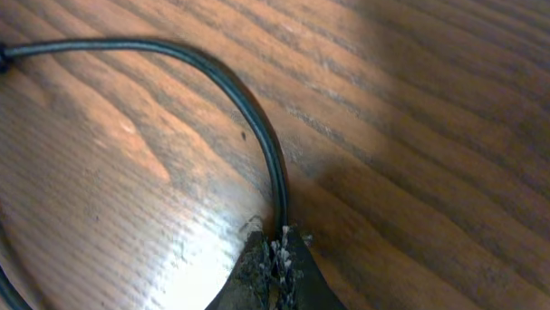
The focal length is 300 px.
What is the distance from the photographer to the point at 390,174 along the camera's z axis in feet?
0.308

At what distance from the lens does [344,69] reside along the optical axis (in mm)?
98

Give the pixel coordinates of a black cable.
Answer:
(211, 71)

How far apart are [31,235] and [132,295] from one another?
0.153ft

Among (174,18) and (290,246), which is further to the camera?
(174,18)

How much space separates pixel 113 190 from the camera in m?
0.106

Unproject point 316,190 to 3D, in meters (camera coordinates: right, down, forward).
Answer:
(0.014, 0.012, 0.097)

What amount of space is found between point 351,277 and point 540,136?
0.235 ft

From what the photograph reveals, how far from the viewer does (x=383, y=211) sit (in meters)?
0.093

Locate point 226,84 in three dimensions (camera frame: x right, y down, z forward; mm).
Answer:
(-17, -24, 101)

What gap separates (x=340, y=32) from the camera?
0.099 meters

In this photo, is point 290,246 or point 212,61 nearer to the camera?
point 290,246

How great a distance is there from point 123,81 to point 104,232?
5.6 centimetres

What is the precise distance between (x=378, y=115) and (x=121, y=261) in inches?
4.03

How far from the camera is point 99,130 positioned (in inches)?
4.27

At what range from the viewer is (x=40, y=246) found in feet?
0.357

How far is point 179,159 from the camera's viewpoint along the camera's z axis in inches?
4.07
